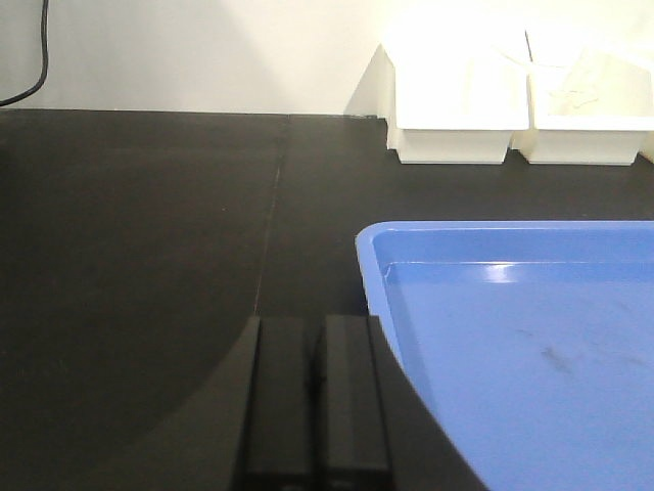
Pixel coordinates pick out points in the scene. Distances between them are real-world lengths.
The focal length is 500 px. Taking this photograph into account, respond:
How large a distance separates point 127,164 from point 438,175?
0.373 m

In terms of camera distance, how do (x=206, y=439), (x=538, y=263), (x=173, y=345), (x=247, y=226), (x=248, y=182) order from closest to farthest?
1. (x=206, y=439)
2. (x=173, y=345)
3. (x=538, y=263)
4. (x=247, y=226)
5. (x=248, y=182)

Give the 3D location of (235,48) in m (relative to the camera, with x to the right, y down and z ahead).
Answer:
(-0.118, -0.261, 0.760)

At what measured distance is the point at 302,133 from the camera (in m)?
0.719

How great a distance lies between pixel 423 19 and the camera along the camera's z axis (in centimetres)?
74.4

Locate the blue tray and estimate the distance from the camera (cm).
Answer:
[531,339], 35.1 cm

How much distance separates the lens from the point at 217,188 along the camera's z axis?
55.8 cm

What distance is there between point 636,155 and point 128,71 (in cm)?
72.2

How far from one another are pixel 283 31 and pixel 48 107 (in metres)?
0.387

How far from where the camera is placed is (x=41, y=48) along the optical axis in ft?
2.477

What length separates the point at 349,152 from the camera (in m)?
0.658

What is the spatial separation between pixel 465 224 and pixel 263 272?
173 mm

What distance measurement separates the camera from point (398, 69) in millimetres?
613

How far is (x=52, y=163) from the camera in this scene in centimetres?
61.2

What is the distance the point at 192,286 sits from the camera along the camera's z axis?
0.402 meters

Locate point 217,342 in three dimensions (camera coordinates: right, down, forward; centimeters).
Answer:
(-6.7, 8.2, 35.0)

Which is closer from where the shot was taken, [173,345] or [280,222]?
[173,345]

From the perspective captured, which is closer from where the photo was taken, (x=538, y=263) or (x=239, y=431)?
(x=239, y=431)
